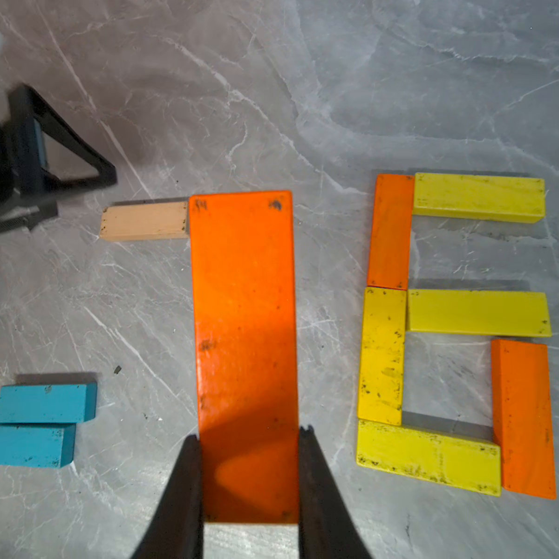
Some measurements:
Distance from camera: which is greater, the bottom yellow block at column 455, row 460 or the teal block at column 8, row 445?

The teal block.

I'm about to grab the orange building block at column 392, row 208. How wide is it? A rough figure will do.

Roughly 30 mm.

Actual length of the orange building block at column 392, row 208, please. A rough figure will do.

Roughly 88 mm.

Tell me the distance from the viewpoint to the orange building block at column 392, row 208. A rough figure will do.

Roughly 253 mm.

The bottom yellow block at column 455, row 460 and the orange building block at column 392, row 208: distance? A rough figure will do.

Roughly 173 mm.

